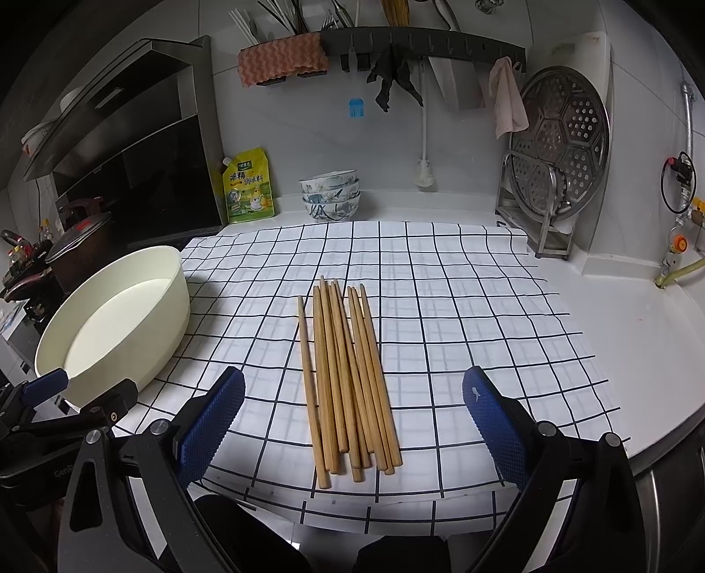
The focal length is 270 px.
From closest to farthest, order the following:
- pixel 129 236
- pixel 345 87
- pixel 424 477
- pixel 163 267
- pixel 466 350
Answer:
pixel 424 477 < pixel 466 350 < pixel 163 267 < pixel 345 87 < pixel 129 236

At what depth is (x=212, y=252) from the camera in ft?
1.56

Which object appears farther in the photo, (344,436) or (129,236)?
(129,236)

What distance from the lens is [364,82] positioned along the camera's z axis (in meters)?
0.43

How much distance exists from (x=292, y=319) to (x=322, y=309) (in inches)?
1.49

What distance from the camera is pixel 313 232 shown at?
47.5 centimetres

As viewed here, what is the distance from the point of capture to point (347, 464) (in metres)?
0.18

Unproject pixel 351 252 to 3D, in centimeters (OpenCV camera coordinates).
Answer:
(-0.4, -7.7, 43.2)

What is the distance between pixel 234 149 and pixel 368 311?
1.764 ft

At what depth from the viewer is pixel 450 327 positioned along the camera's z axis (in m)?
0.29

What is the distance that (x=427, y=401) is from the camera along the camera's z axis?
222 millimetres

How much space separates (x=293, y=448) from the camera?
19.2 cm

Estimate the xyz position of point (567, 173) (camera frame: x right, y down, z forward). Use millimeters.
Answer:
(345, -206, 298)

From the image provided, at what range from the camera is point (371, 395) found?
22.5 centimetres

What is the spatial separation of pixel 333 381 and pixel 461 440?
0.13 meters

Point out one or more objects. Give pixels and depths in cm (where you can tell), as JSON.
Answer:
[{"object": "gas valve", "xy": [681, 176]}, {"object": "checked cloth", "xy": [463, 309], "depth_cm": 31.2}]

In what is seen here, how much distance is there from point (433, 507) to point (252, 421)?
0.545 feet
